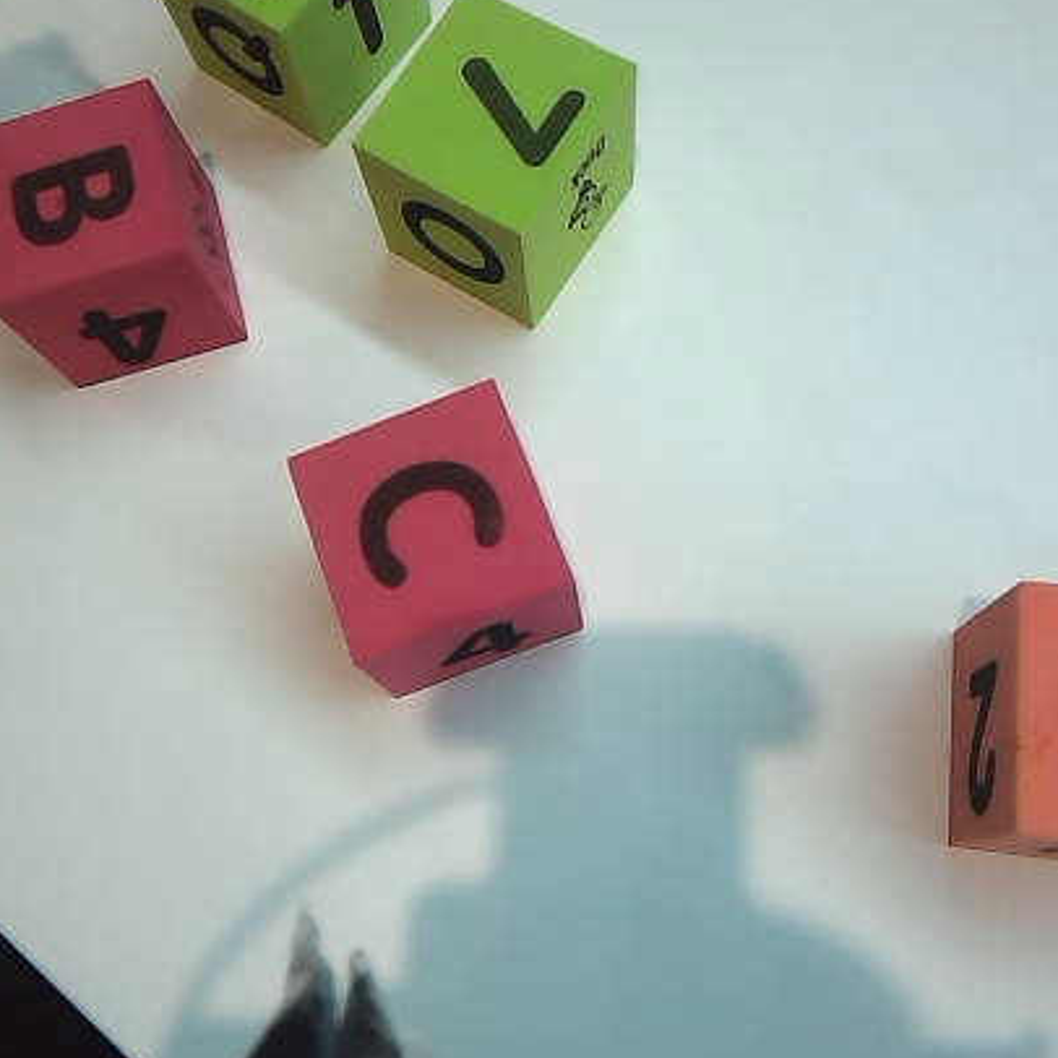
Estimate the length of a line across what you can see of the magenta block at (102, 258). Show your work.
Real size ≈ 6.9 cm
Edge pixels: (59, 105), (135, 371)
Size in pixels = √((135 − 59)² + (371 − 105)²) = 277 px
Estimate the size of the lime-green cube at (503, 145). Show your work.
Real size ≈ 6.9 cm
Edge pixels: (423, 267), (576, 37)
Size in pixels = √((576 − 423)² + (267 − 37)²) = 276 px
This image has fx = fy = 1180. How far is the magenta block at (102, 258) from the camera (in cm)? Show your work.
Depth = focal length × real size / size in pixels = 1180 × 6.9 / 277 = 29.4 cm
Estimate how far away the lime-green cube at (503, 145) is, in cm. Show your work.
Depth = focal length × real size / size in pixels = 1180 × 6.9 / 276 = 29.5 cm
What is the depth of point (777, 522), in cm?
29.6
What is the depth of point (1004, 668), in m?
0.24
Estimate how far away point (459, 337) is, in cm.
32.2
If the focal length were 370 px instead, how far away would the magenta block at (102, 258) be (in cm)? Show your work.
Depth = focal length × real size / size in pixels = 370 × 6.9 / 277 = 9.2 cm
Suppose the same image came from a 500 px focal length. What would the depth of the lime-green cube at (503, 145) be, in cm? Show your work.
Depth = focal length × real size / size in pixels = 500 × 6.9 / 276 = 12.5 cm
